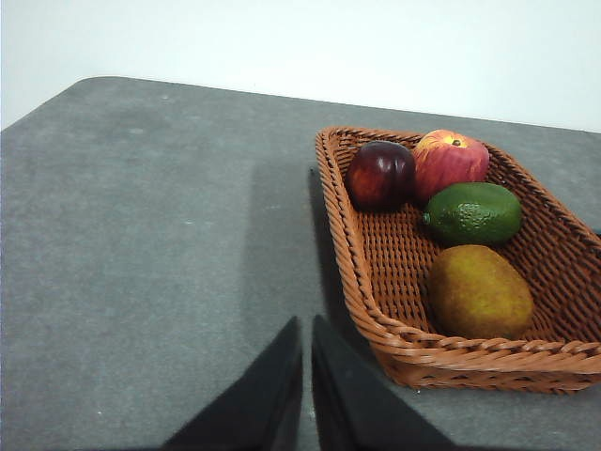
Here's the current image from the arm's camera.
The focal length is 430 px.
(1) Say whether the orange-brown fruit at x=479, y=292 sits closer to the lens than the dark purple fruit at x=380, y=175 does. (yes/no)
Solution: Yes
(2) Say which is more distant from the camera: the point at x=574, y=45 or the point at x=109, y=380.
Solution: point at x=574, y=45
(3) What's farther from the viewpoint: the point at x=371, y=140 or the red fruit at x=450, y=163?
Solution: point at x=371, y=140
(4) distance from camera to the point at x=263, y=90 in inches? Digits only.
Solution: 27.7
(5) Of the point at x=72, y=426 and the green avocado-like fruit at x=474, y=212, which has the smaller depth?
Solution: point at x=72, y=426
(6) Measure the straight-line distance from the red fruit at x=450, y=163 to the orange-brown fruit at x=479, y=292. I need it in inches. Digits only.
Solution: 6.1
(7) Give me the depth of the point at x=273, y=39. I need it in inches. Digits only.
Solution: 26.0
